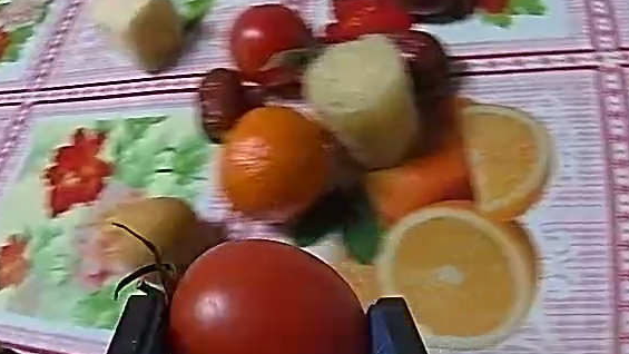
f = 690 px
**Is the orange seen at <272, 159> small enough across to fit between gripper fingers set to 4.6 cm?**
yes

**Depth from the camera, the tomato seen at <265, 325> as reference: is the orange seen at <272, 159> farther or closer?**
farther

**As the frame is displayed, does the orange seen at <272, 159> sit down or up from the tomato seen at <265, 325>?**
up

